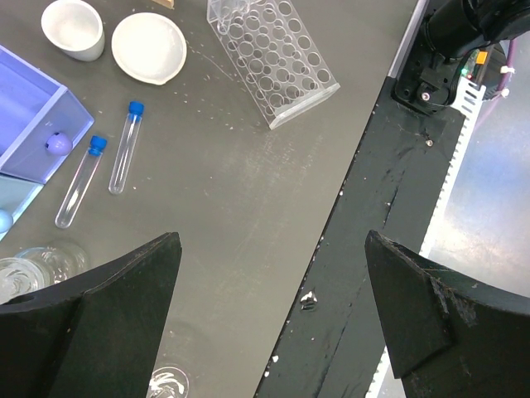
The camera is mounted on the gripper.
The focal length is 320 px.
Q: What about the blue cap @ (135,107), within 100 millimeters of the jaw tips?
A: No.
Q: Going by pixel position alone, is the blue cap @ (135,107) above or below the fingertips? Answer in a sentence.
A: The blue cap @ (135,107) appears above the fingertips in the picture.
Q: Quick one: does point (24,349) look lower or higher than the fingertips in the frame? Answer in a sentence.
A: In the frame, point (24,349) appears lower than the fingertips.
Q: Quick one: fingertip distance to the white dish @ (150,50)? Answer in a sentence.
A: I estimate 250 millimeters.
